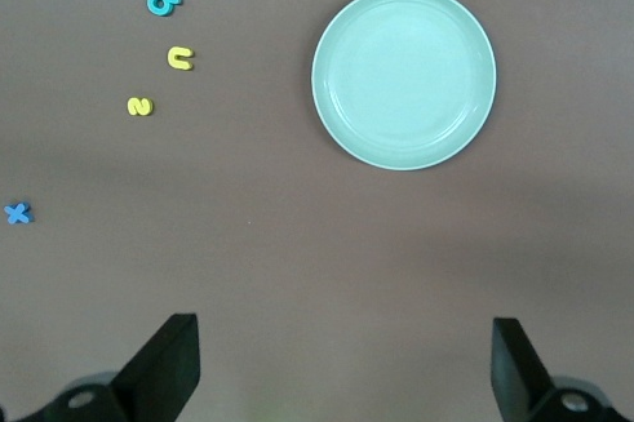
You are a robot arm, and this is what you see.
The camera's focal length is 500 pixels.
How far to the left or right of where the gripper is pointing is the green plate at x=404, y=79?
right: 3.9 centimeters
Compute the depth of the green plate at x=404, y=79 in camera coordinates.
approximately 55.9 centimeters
